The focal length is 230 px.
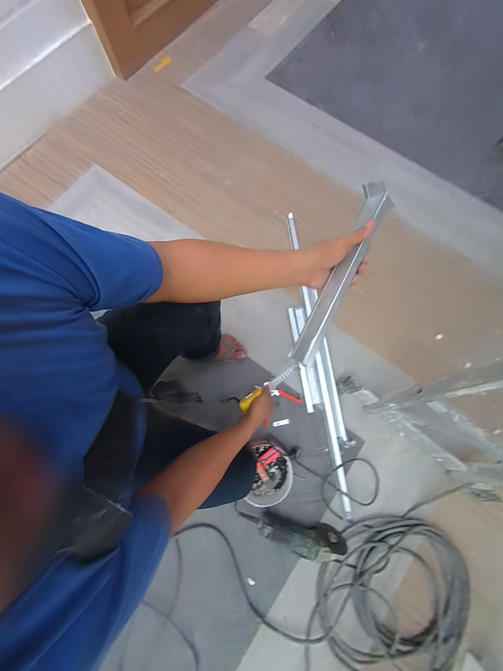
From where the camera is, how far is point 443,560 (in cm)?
69.1

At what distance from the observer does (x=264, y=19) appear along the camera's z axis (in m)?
1.252

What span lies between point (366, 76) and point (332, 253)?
1505 millimetres

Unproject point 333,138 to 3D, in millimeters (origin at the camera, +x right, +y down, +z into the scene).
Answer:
(444, -1067, 1218)

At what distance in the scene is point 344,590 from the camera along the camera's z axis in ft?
2.223

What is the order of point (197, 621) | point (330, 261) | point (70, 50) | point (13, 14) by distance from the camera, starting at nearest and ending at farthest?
1. point (330, 261)
2. point (197, 621)
3. point (13, 14)
4. point (70, 50)

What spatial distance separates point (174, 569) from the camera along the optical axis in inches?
27.40

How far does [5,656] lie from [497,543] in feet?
3.980

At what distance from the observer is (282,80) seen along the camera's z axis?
1117 millimetres

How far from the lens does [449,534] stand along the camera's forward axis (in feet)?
2.644

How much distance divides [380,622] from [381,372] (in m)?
0.730

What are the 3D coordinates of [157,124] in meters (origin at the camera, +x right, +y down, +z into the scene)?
(-0.438, -0.980, 1.047)

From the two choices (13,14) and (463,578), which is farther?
(13,14)

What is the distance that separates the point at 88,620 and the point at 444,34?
2239 millimetres

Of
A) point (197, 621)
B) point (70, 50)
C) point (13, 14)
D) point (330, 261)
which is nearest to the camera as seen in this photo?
point (330, 261)

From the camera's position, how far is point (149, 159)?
1.014 metres

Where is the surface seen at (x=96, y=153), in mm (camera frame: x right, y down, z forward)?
(-654, -769, 951)

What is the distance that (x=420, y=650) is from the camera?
65.3cm

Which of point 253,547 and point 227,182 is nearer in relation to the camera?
point 253,547

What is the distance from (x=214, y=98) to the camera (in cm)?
115.9

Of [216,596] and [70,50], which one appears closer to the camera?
[216,596]

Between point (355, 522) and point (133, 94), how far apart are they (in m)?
1.956

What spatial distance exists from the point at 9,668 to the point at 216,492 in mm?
507
